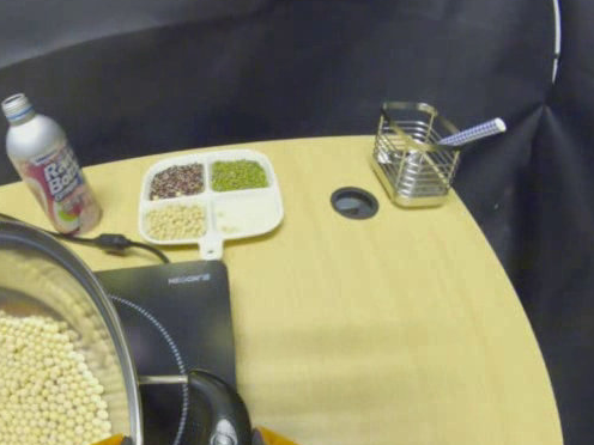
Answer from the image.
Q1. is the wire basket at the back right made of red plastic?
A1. No, it's shiny metal

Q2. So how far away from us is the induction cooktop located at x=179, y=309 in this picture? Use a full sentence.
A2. The photo places the induction cooktop located at x=179, y=309 at a depth of 10.7 inches.

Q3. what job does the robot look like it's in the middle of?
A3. Cooking or handling beans in a pan

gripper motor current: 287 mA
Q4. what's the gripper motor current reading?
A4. 287 mA

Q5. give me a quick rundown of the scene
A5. A light wood table with a curved edge stands against black sheeting. On it are a black cooktop, a divided white tray of beans and grains, a metal bottle and a wire basket holding a utensil with a patterned handle. A pan of pale round beans fills the lower left, with its dark handle near the bottom edge.

